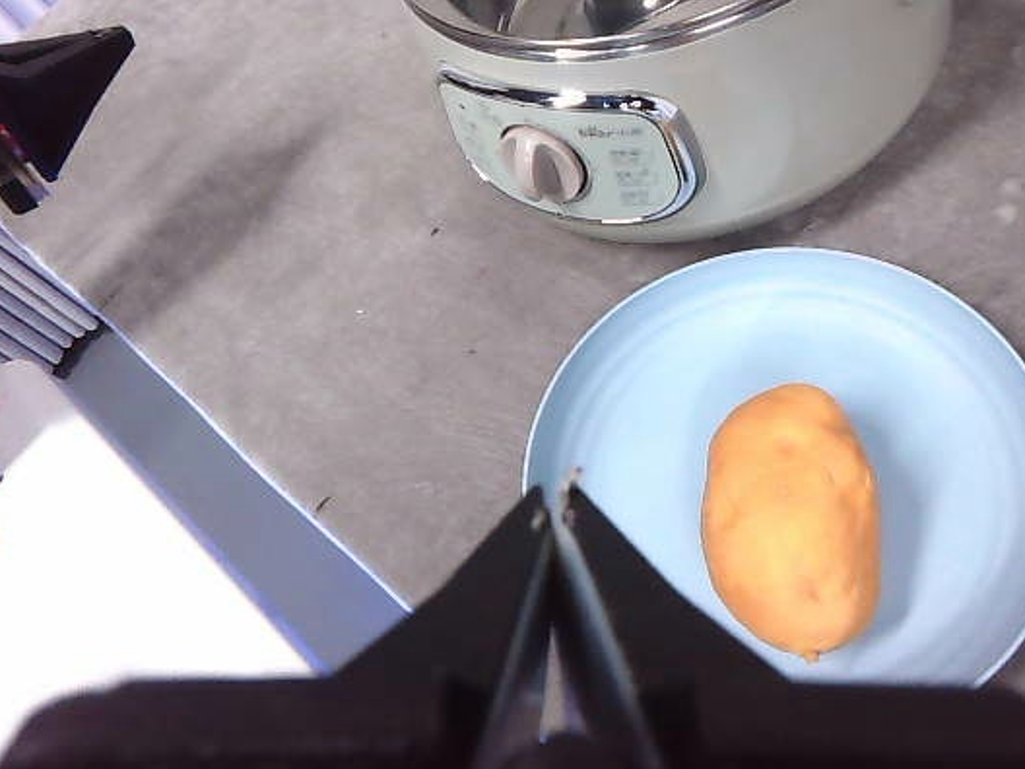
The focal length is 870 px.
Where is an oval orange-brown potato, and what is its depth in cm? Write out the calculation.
Location: (793, 515)
Endpoints: (791, 385), (791, 649)
Size in the image = 649 − 385 = 264 px
Real size ≈ 9.0 cm
Depth = focal length × real size / size in the image = 870 × 9.0 / 264 = 29.7 cm
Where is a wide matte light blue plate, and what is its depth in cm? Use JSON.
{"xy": [948, 408], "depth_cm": 34.6}
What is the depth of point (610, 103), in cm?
33.2
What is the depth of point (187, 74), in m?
0.633
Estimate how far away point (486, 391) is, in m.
0.423
